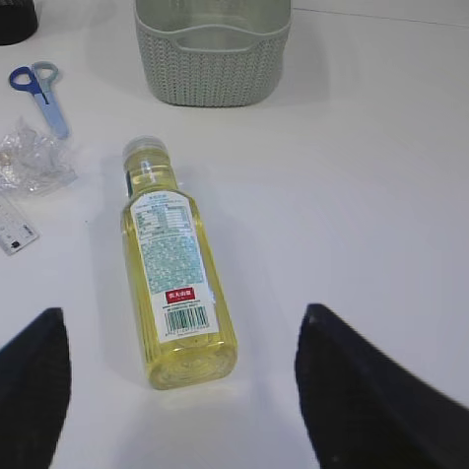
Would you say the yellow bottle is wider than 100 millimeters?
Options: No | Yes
No
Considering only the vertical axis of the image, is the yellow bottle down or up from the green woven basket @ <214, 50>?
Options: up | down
down
